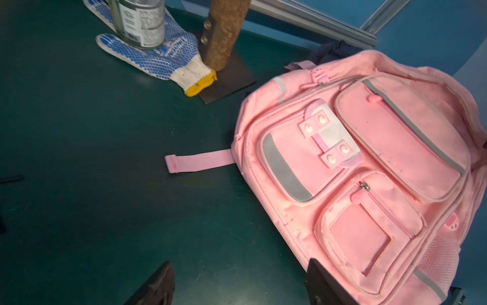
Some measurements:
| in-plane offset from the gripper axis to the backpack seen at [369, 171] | Right: 20.1 cm, down: 4.6 cm. |
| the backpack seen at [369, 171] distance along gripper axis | 16.8 cm. |
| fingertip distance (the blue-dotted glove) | 29.2 cm. |
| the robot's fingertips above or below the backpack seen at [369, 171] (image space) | Below. |
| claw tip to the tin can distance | 29.4 cm. |
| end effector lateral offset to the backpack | Right: 20.1 cm. |
